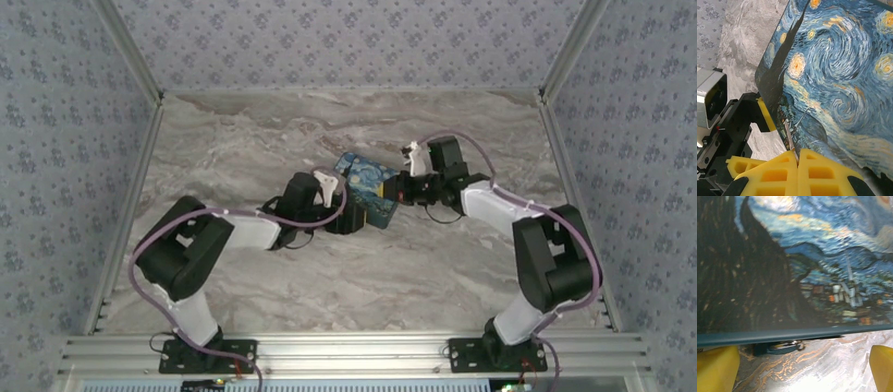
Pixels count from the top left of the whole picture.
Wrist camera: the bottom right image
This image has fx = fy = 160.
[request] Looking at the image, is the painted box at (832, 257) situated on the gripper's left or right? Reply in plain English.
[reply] Easy: right.
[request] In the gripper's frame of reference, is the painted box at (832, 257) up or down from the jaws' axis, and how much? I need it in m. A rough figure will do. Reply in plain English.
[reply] Jog 0.06 m up.
